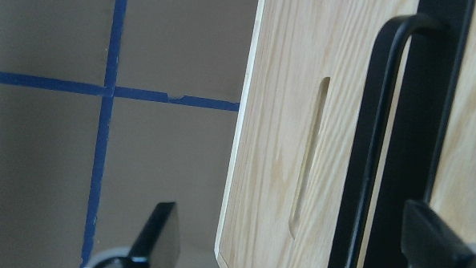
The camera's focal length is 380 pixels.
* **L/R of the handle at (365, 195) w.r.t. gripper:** Right.
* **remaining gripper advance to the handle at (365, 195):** 10 mm.
